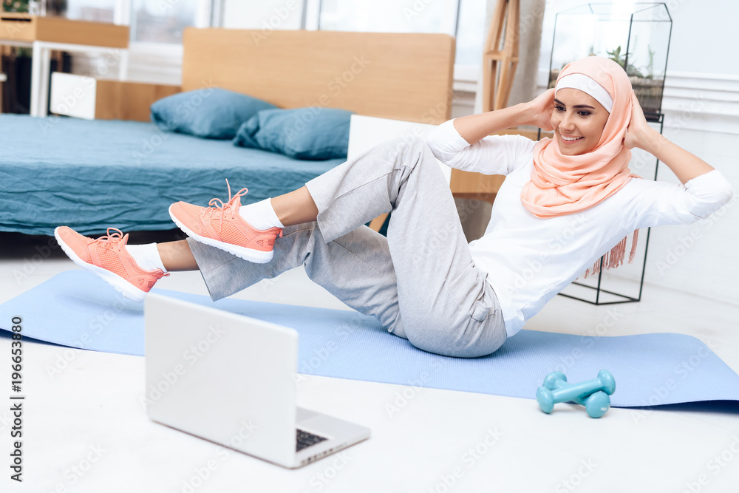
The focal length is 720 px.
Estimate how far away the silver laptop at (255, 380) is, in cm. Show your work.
Edge pixels: (145, 373), (370, 432)
Physical span ≈ 37.6 cm
Span in the image = √((370 − 145)² + (432 − 373)²) = 233 px
Depth = focal length × physical span ÷ span in the image = 720 × 37.6 ÷ 233 = 116.2 cm
